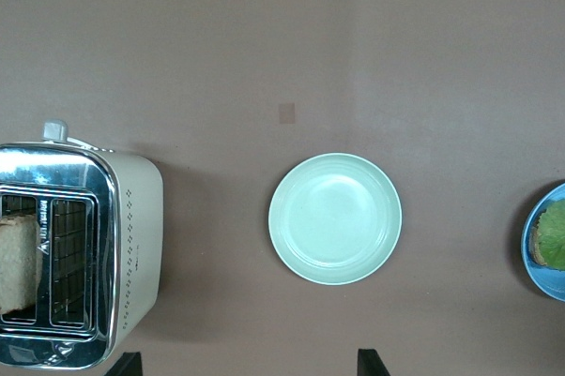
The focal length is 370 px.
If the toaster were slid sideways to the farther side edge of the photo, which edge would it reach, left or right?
right

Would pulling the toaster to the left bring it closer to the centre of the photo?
no

